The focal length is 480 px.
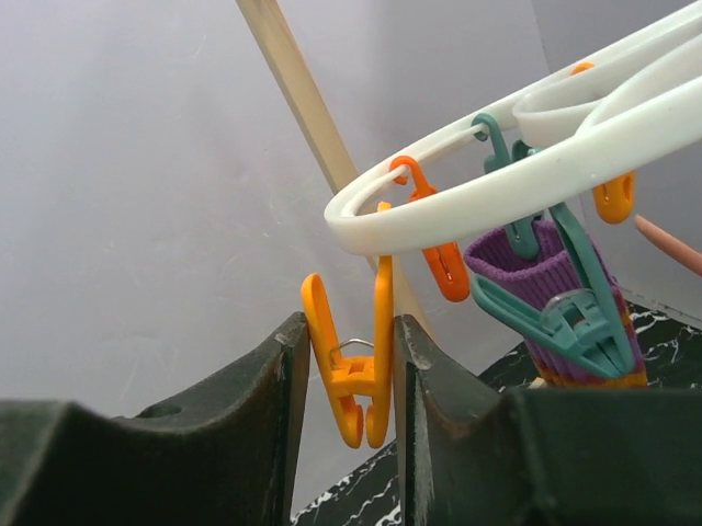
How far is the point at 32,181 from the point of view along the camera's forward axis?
465 millimetres

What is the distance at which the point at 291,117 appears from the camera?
528 mm

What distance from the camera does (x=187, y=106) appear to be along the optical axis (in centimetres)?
49.1

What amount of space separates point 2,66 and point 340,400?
0.474m

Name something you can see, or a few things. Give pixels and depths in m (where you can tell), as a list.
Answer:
- orange peg (354,378): 0.141 m
- white hanger (522,164)
- teal peg (568,313)
- purple sock (522,267)

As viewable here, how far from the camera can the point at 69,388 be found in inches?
20.71

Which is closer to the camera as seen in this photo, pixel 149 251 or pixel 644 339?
pixel 149 251

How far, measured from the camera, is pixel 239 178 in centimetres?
52.7

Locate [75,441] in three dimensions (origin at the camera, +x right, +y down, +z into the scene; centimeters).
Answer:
(-2.0, 1.3, 3.5)

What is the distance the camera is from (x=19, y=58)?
17.25 inches

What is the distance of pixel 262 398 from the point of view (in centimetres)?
8.2

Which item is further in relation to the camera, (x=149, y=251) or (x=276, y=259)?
(x=276, y=259)

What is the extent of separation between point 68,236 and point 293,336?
45.7 centimetres

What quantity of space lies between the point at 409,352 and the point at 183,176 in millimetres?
457

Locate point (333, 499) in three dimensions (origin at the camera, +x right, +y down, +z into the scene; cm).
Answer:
(-2.2, 31.7, 63.3)

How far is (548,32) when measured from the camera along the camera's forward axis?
597 millimetres

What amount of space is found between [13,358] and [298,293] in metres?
0.302
